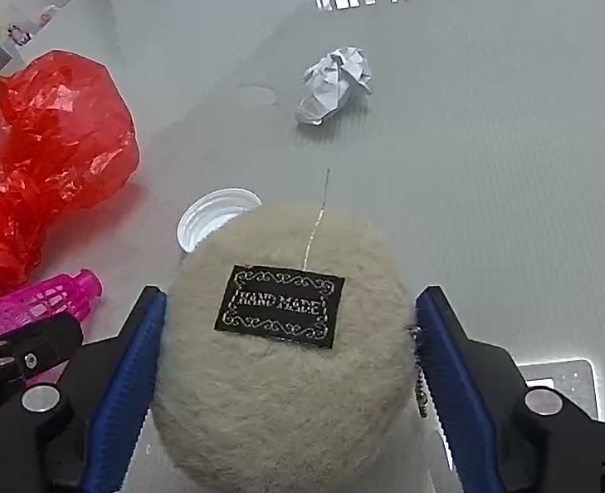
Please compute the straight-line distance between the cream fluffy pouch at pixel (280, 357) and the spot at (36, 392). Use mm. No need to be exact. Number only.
46
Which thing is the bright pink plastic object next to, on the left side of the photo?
The pink object is next to the red plastic bag.
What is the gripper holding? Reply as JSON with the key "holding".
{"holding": "a round, fluffy cream item with a black label"}
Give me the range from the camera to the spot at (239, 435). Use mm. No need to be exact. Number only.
94
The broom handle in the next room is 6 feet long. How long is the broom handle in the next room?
The broom handle is 6 feet long.
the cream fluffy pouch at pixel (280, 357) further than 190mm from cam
no
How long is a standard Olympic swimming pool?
A standard Olympic swimming pool is 50 metres long.
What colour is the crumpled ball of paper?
White
